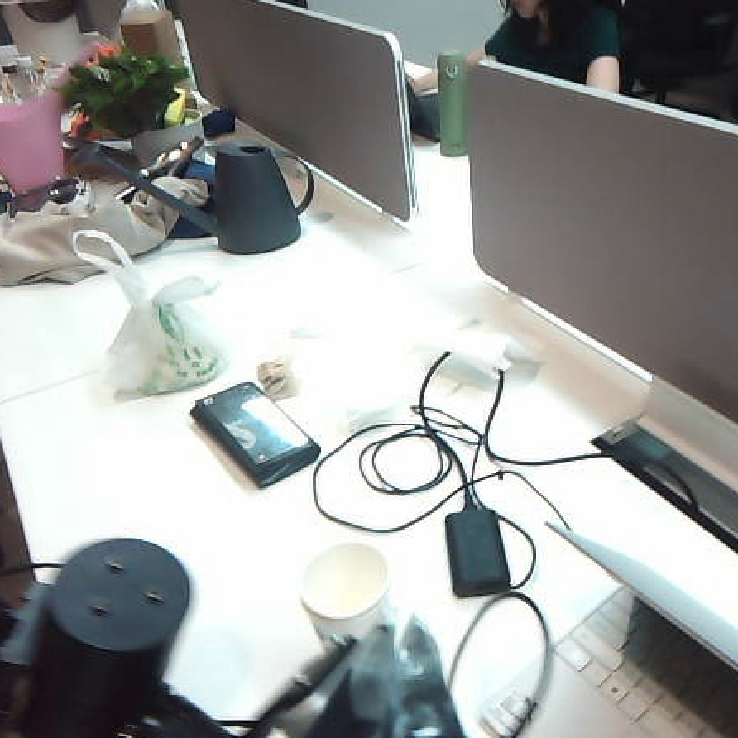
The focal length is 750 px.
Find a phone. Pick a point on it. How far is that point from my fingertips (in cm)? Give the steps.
Where the fingertips would meet: at (394, 631), depth ≈ 9.6 cm
Phone: at (268, 447), depth ≈ 84.8 cm
Ahead = object depth − fingertip depth = 84.8 − 9.6 = 75.2 cm
Right of the fingertips ≈ -21.2 cm
Down from the fingertips ≈ 8.6 cm
Distance = √(ahead² + right² + down²) = √(75.2² + (-21.2)² + 8.6²) = 78.6 cm
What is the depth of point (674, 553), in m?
0.725
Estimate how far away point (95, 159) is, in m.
1.170
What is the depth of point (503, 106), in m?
1.001
